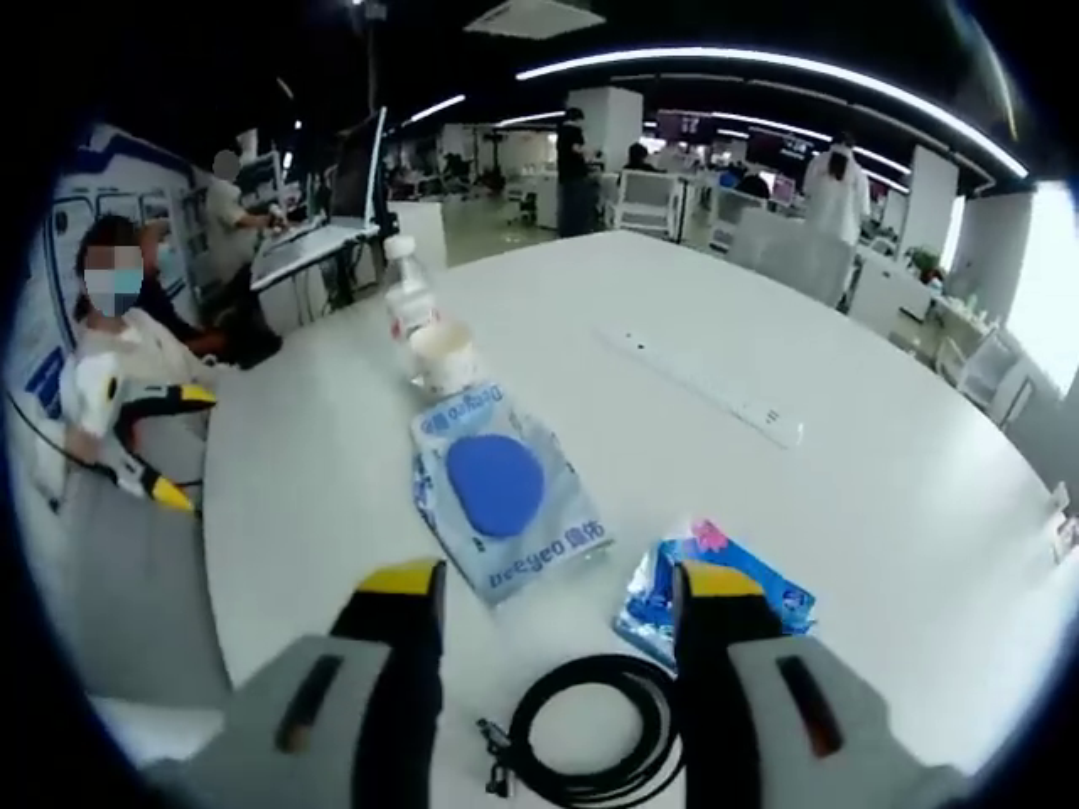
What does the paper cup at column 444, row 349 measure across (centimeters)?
Looks like 5.8 centimeters.

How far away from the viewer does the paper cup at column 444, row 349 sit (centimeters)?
Estimated at 32.3 centimeters.

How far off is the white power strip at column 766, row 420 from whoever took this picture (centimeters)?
Somewhere near 35.9 centimeters.

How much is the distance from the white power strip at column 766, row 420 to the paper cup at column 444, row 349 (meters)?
About 0.359 meters apart.

